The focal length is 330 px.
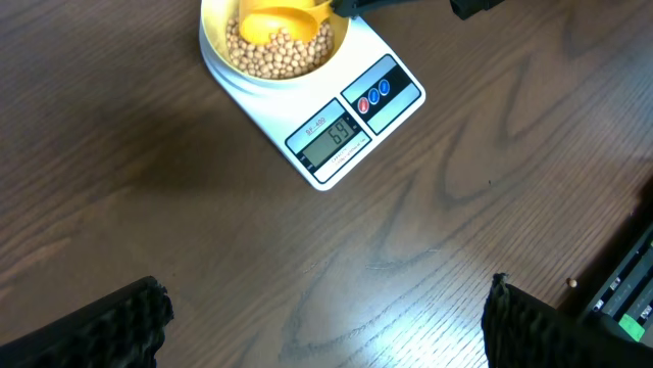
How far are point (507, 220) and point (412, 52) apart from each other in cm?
20.5

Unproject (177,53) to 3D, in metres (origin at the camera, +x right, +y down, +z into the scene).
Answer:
(-0.156, -0.134, 0.338)

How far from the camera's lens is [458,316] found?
1.062ft

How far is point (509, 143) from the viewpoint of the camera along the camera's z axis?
0.357 metres

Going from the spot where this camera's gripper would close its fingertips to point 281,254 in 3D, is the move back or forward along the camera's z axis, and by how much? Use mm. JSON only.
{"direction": "forward", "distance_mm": 222}

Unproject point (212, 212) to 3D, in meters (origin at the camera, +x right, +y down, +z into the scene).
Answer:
(-0.111, 0.027, 0.318)

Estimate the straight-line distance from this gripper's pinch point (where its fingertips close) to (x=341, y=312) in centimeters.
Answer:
23.7

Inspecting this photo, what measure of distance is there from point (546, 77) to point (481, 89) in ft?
0.270

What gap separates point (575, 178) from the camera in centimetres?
35.8

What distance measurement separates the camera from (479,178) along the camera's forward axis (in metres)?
0.347

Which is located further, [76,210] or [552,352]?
[76,210]

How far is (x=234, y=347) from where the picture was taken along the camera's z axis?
302mm

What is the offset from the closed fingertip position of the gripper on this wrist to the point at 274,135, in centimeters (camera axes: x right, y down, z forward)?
(-4.9, -7.9, 21.6)

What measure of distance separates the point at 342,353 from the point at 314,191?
0.154 metres

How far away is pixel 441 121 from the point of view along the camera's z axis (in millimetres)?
353

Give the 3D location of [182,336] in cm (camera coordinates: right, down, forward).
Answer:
(-13.3, 13.9, 29.9)

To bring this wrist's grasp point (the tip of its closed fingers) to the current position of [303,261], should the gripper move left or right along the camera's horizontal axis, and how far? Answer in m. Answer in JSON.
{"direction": "left", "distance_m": 0.023}

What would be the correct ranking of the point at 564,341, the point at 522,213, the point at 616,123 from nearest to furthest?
the point at 564,341, the point at 522,213, the point at 616,123

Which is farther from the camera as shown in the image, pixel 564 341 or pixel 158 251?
pixel 158 251

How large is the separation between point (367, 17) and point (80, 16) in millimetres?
299

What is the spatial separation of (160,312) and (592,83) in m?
0.477

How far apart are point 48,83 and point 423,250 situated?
1.331ft

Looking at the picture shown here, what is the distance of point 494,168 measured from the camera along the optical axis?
1.151 feet

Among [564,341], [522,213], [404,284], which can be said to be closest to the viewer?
[564,341]

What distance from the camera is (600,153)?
14.37 inches

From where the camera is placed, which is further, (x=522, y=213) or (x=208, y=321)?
(x=522, y=213)

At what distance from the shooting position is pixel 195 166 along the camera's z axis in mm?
323
